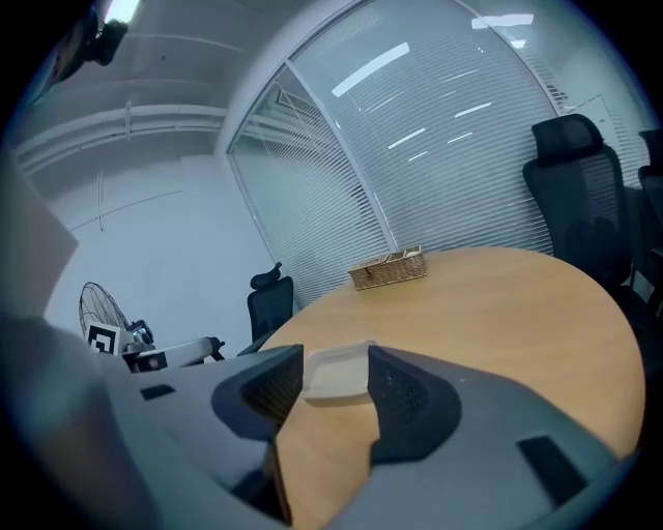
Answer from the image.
<question>What's the straight distance from the spot at pixel (x=218, y=168) over to the spot at pixel (x=208, y=347), in m? Just the number.</question>
<answer>2.13</answer>
<question>What's the straight distance from the spot at pixel (x=260, y=320) over to the spot at pixel (x=242, y=268), in m? Just the number.</question>
<answer>0.54</answer>
<question>What's the straight distance from the spot at pixel (x=247, y=301) over to the spot at pixel (x=322, y=301), in m? Just the number.</question>
<answer>0.92</answer>
<question>If I'm looking through this camera, how far away is the spot at pixel (x=322, y=301), in m? Just the number.</question>
<answer>0.77</answer>
